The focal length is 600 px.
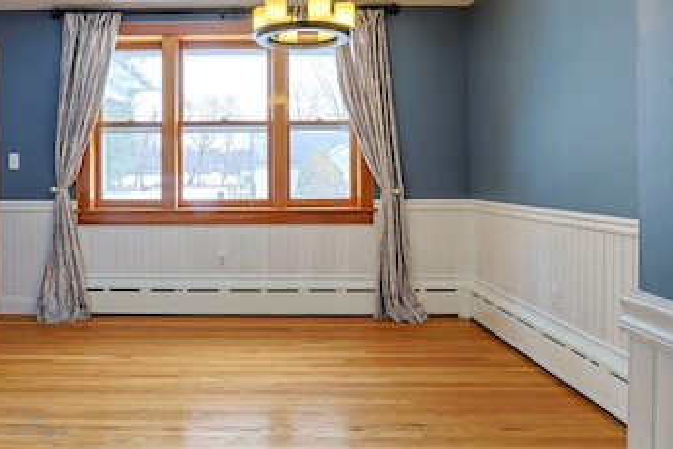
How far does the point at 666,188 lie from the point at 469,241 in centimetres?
363

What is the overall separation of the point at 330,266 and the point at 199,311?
3.55 ft

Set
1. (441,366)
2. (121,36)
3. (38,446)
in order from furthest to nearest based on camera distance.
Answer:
1. (121,36)
2. (441,366)
3. (38,446)

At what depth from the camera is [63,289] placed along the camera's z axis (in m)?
4.36

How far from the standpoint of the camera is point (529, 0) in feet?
12.5

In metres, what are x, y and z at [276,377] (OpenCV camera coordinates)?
(-0.35, 0.83, 3.38)

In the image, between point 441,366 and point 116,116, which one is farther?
point 116,116

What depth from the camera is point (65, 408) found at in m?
2.78

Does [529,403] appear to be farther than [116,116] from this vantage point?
No

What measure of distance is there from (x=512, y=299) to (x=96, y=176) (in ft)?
10.4

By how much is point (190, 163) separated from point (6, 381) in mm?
2170

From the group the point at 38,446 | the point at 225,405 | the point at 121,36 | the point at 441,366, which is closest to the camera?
the point at 38,446

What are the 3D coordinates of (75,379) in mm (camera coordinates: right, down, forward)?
(-1429, 845, 3167)

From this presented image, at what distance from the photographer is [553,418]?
3.04 m

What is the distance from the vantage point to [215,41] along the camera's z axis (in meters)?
4.58

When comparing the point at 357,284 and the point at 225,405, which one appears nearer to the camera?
the point at 225,405

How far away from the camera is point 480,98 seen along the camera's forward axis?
4.67 meters

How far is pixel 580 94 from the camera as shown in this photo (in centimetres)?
331

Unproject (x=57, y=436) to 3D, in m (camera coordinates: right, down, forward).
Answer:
(-1.20, 0.91, 2.51)

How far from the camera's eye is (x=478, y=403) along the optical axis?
10.4 ft

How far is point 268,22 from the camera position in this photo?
9.89 feet

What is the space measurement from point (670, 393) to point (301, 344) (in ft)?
9.42

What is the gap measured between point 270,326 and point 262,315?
31cm
